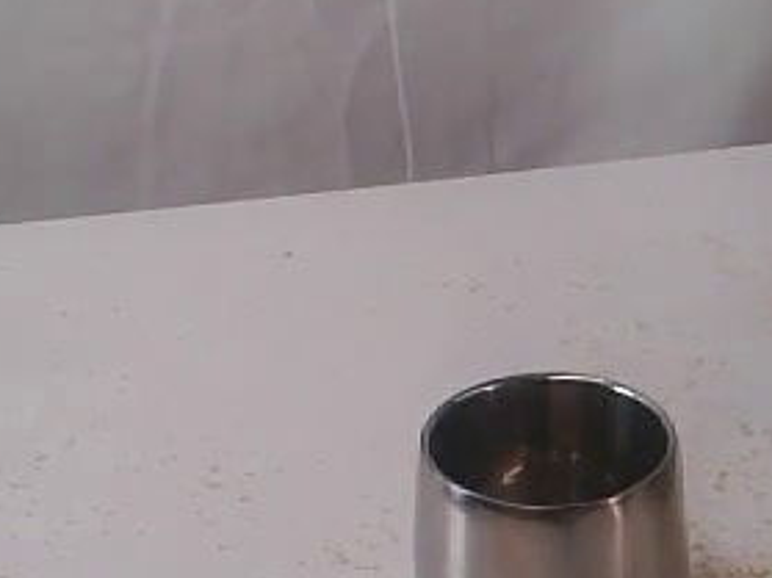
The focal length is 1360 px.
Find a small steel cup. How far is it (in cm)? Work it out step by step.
Position in the image: (554, 568)
Endpoints: (416, 544), (684, 544)
Span in pixels = 684 − 416 = 268 px
True span ≈ 6.9 cm
Depth = focal length × true span ÷ span in pixels = 1360 × 6.9 ÷ 268 = 35.0 cm
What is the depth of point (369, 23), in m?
0.754
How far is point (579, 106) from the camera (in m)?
0.780
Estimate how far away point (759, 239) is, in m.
0.630
